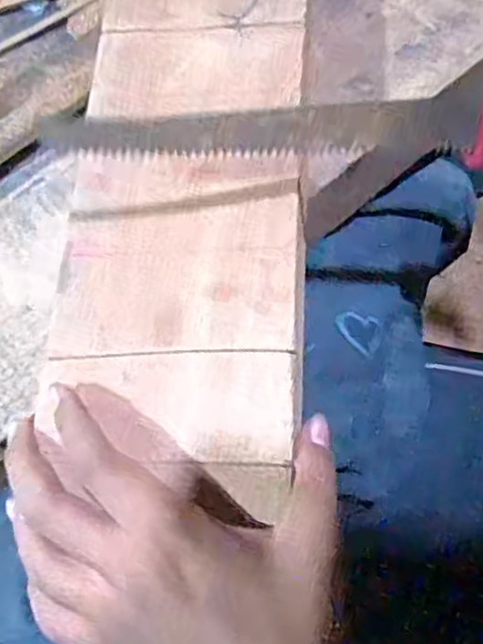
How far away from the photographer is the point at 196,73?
0.376 meters

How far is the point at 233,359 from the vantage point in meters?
0.310

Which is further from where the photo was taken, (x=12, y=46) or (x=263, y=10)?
(x=12, y=46)

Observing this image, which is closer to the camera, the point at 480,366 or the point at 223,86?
the point at 223,86

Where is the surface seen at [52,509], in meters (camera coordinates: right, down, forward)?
(-0.076, 0.077, 0.278)

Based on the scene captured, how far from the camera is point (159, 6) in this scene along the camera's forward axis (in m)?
0.400

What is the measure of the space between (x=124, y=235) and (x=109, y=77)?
9.6cm

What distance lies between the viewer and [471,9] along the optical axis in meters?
0.441

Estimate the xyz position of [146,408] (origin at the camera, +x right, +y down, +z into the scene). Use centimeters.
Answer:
(-4.1, 3.9, 30.4)

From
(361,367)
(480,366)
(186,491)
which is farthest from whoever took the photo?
(480,366)

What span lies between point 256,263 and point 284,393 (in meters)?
0.065

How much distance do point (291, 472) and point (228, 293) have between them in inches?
3.52

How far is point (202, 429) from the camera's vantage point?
298mm

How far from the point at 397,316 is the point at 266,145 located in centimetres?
19.0

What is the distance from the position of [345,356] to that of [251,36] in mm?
192

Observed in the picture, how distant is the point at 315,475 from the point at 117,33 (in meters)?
0.270

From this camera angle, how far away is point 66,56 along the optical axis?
3.086 ft

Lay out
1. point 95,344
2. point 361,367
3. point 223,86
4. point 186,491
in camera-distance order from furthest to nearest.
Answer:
1. point 361,367
2. point 223,86
3. point 95,344
4. point 186,491

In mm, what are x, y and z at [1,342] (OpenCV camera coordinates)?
(-137, 13, 398)

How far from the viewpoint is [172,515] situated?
0.868ft

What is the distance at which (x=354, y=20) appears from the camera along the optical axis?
451 mm

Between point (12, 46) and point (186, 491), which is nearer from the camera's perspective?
point (186, 491)

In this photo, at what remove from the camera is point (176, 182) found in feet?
1.138
